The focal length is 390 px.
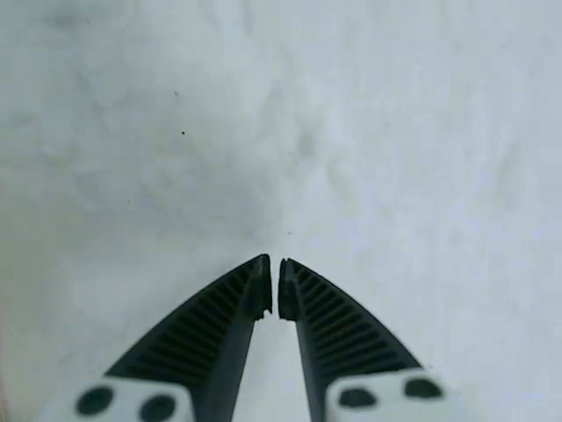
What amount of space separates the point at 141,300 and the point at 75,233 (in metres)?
0.033

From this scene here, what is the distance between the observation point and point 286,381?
15.3cm

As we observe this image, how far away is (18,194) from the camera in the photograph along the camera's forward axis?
0.134 metres

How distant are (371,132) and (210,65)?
0.055 meters

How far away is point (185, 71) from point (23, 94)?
0.053m

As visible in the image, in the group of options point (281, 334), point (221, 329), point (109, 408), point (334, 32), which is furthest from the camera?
point (281, 334)

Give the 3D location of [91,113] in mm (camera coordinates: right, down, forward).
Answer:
(-64, -31, 128)

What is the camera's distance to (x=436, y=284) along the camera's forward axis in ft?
0.468

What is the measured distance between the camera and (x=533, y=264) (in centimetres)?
14.1

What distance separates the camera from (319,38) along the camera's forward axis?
12.2cm

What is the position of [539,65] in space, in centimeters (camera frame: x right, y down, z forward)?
(7.8, -4.6, 12.4)

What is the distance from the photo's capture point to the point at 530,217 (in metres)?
0.136

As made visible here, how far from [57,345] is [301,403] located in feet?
0.313

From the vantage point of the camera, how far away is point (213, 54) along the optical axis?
12.3 cm

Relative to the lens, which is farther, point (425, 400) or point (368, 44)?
point (368, 44)

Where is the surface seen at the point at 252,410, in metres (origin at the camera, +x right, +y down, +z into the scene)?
(-0.015, 0.078, 0.157)

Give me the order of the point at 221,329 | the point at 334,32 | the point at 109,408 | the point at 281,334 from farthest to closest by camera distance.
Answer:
the point at 281,334
the point at 334,32
the point at 221,329
the point at 109,408

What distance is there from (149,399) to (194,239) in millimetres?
71

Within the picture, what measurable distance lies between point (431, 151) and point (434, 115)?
0.012 metres

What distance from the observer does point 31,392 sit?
0.505ft

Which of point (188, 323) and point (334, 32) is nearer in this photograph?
point (188, 323)

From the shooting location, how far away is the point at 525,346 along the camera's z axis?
149 millimetres
